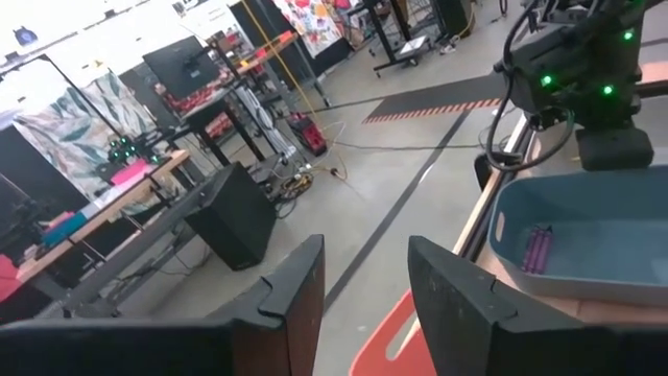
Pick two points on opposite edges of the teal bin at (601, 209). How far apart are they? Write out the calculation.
Physical size ≈ 15.1 cm
Edges: (578, 173), (578, 298)
Size in the image = 298 − 173 = 125 px
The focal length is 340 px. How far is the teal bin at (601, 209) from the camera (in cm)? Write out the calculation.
Distance from the camera = focal length × physical size / size in the image = 340 × 15.1 / 125 = 41.1 cm
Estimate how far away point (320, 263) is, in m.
0.088
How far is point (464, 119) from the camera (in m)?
2.558
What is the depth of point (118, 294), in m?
2.829
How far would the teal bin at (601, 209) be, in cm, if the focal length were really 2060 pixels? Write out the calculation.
Distance from the camera = focal length × physical size / size in the image = 2060 × 15.1 / 125 = 248.8 cm
